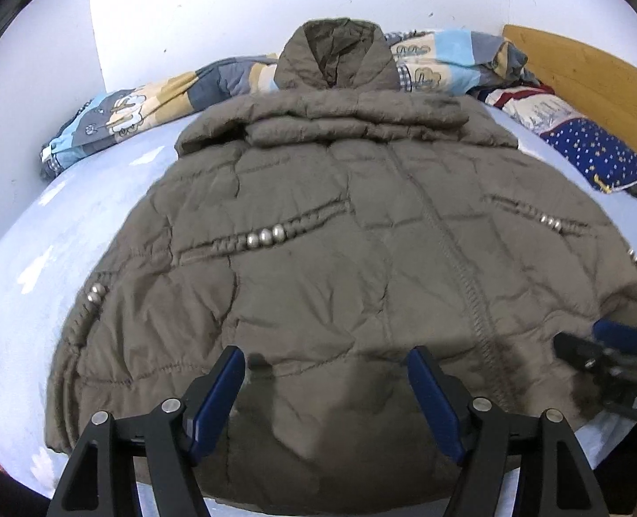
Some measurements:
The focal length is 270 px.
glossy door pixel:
glossy door not found
